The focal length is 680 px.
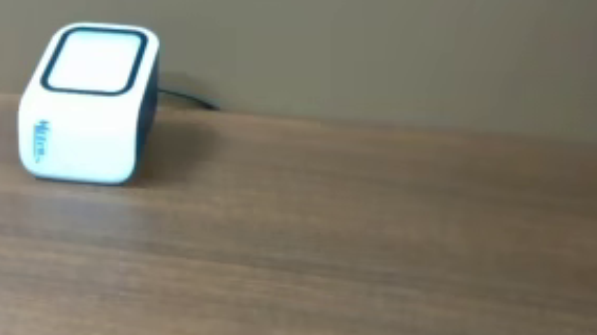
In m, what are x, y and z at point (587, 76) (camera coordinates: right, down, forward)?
(0.250, -0.080, 0.607)

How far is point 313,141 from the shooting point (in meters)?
0.593

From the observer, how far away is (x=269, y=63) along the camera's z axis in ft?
2.023

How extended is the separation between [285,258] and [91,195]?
155 millimetres

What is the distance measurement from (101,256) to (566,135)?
0.430m

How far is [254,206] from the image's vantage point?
0.494 m

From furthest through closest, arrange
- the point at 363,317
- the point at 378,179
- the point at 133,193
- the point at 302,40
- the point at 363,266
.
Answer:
1. the point at 302,40
2. the point at 378,179
3. the point at 133,193
4. the point at 363,266
5. the point at 363,317

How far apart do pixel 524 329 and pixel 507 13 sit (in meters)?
0.293

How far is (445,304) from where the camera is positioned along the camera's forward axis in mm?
414

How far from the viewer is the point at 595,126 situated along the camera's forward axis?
0.629 meters

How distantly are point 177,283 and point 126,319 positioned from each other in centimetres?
4.2

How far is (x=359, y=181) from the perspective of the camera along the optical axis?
0.539m

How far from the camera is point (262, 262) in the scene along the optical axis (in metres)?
0.434

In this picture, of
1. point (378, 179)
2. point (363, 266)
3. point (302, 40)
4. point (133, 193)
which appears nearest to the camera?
point (363, 266)

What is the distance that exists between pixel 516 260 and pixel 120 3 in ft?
1.286

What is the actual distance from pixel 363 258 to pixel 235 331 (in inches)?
4.28

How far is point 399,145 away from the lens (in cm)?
60.2

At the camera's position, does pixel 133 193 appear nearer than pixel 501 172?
Yes

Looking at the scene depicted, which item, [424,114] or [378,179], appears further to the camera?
[424,114]

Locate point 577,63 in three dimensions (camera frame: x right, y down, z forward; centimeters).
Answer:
(24.0, -9.0, 60.2)

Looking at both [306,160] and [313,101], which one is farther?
[313,101]

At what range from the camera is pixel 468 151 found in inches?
23.61

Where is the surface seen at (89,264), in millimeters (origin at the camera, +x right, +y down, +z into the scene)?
(-130, 60, 415)
